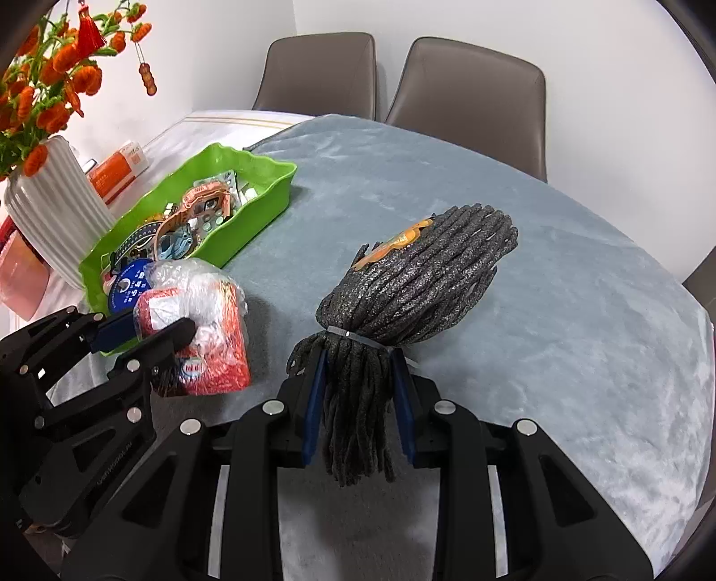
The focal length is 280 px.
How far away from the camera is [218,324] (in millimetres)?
132

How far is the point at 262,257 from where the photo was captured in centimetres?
23.6

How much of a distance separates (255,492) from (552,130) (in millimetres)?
914

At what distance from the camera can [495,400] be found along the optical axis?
0.161 meters

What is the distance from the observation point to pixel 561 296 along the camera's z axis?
200 mm

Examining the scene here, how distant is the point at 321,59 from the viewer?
1.967 ft

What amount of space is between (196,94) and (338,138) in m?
0.621

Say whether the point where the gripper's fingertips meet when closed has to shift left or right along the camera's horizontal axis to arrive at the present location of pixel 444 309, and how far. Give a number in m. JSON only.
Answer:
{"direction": "right", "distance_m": 0.033}

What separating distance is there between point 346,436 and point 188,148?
0.571 meters

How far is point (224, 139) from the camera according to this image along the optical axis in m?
0.412

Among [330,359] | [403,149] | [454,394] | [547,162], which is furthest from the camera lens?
[547,162]

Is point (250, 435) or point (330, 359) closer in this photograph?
point (250, 435)

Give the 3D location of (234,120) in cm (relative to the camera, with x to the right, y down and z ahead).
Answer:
(-26.1, -35.6, 46.4)

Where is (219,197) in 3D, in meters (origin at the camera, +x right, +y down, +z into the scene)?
(-0.143, -0.094, 0.249)

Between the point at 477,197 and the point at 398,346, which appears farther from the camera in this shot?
the point at 477,197

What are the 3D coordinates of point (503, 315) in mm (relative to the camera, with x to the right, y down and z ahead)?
(115, 22, 195)

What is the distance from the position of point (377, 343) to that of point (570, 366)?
0.582ft

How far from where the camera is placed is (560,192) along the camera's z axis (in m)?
0.279

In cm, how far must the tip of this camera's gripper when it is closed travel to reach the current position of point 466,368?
9.1

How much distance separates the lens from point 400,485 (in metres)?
0.136

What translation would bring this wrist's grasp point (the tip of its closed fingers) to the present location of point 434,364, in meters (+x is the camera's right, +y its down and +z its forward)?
(0.052, 0.017, 0.050)

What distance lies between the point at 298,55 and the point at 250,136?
0.496 m

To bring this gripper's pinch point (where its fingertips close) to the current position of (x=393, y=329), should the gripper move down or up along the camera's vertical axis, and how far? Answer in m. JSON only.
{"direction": "up", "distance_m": 0.020}

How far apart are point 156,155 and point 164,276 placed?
53.6 cm

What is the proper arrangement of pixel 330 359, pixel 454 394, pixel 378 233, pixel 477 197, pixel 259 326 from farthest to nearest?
pixel 477 197, pixel 378 233, pixel 259 326, pixel 454 394, pixel 330 359

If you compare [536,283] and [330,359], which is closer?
[330,359]

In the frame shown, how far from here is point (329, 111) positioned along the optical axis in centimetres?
69.0
